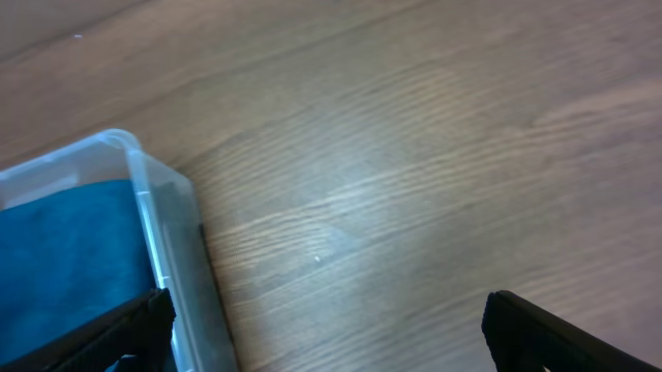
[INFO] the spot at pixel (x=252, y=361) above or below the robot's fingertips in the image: below
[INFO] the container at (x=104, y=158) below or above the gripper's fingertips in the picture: above
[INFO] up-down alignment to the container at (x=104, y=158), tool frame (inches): down by 2.0
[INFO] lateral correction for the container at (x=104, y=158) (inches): left by 9.4
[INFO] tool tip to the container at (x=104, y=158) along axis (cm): 25.8
